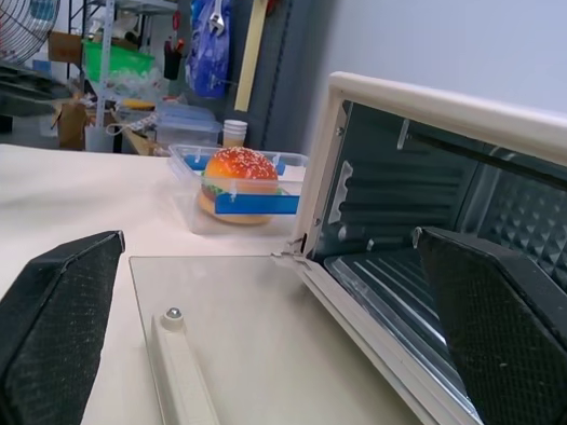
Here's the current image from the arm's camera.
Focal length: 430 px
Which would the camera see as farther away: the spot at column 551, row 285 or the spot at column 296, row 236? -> the spot at column 296, row 236
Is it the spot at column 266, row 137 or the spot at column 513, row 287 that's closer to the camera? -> the spot at column 513, row 287
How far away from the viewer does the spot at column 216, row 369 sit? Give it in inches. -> 11.7 inches
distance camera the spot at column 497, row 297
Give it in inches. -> 2.9 inches
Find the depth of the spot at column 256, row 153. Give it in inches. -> 21.1 inches
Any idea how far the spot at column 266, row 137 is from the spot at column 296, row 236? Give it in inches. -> 32.2 inches
